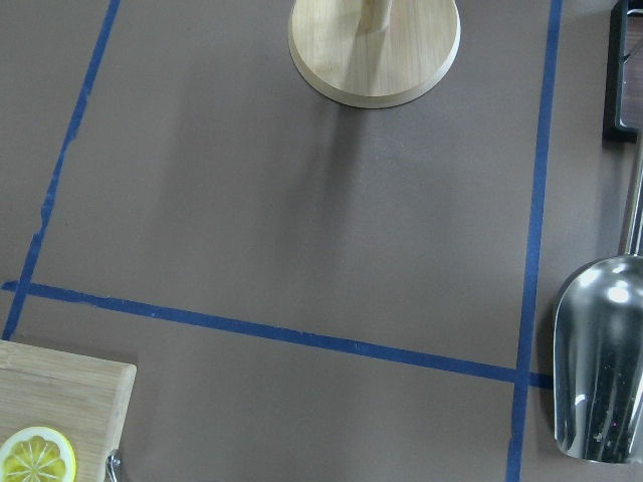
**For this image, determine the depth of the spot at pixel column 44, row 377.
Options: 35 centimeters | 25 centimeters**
35 centimeters

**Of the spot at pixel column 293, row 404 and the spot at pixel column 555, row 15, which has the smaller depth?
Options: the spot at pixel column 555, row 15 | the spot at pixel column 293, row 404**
the spot at pixel column 293, row 404

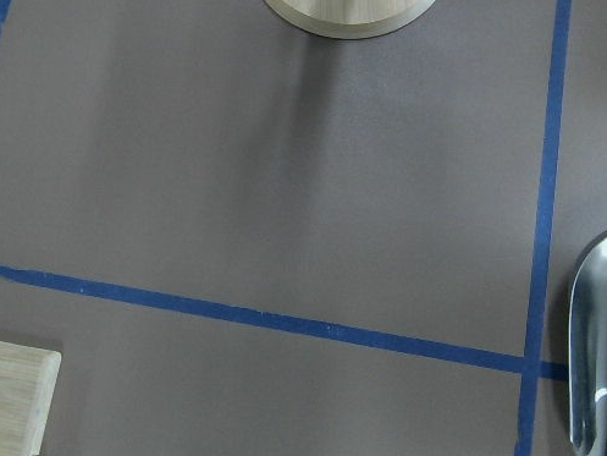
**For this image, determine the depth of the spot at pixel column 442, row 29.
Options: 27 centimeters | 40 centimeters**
40 centimeters

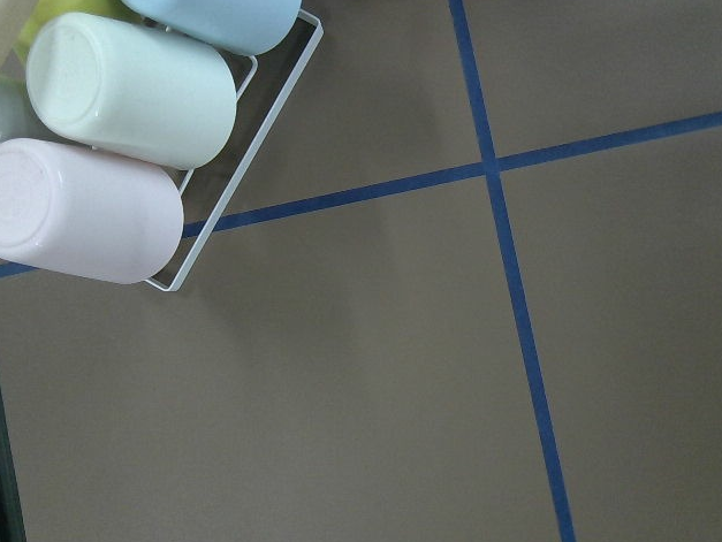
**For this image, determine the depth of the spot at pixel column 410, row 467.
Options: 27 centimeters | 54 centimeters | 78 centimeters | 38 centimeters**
38 centimeters

